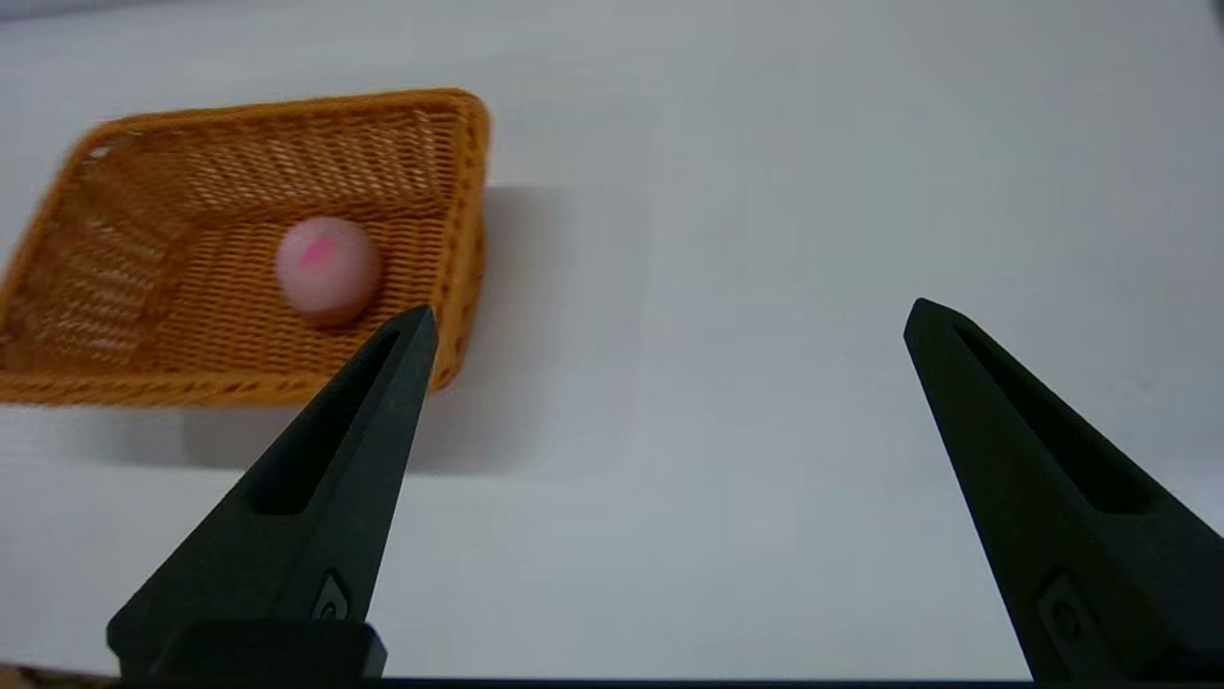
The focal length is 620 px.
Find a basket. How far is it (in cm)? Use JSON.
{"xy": [239, 250], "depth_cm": 44.4}
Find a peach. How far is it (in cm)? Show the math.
Location: (328, 267)
Edge pixels: (294, 226), (359, 313)
Size in pixels = √((359 - 294)² + (313 - 226)²) = 109 px
Physical size ≈ 6.4 cm
Distance = focal length · physical size / size in pixels = 620 · 6.4 / 109 = 36.4 cm
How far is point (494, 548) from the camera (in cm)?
32.3
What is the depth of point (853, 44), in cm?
42.5
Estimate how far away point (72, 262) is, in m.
0.39
